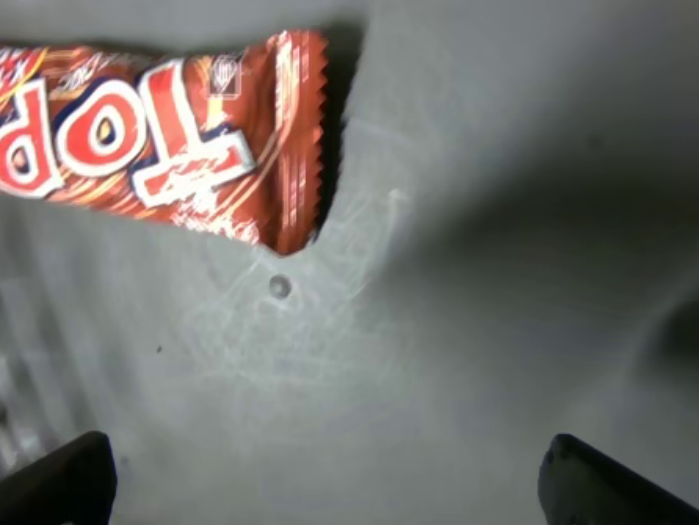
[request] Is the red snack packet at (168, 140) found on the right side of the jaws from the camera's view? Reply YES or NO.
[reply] NO
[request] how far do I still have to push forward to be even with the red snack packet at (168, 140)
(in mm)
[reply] 55
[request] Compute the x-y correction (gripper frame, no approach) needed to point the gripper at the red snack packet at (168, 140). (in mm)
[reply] left 37, up 49
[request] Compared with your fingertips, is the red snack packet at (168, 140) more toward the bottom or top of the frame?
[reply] top
